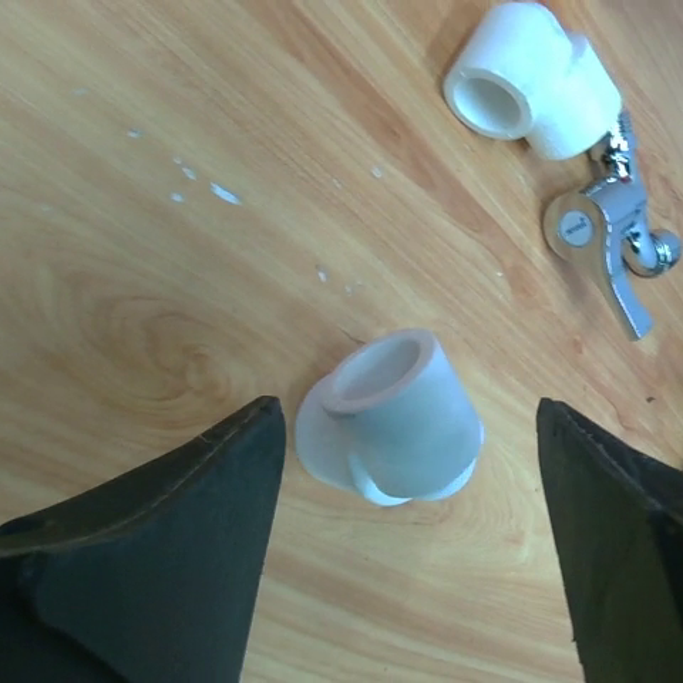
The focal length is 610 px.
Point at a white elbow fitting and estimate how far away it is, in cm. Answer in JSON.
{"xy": [528, 88], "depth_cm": 19.9}
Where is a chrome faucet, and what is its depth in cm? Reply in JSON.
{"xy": [595, 219], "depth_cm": 24.0}
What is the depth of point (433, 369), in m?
0.149
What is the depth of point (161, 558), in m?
0.077
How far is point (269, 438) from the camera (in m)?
0.131
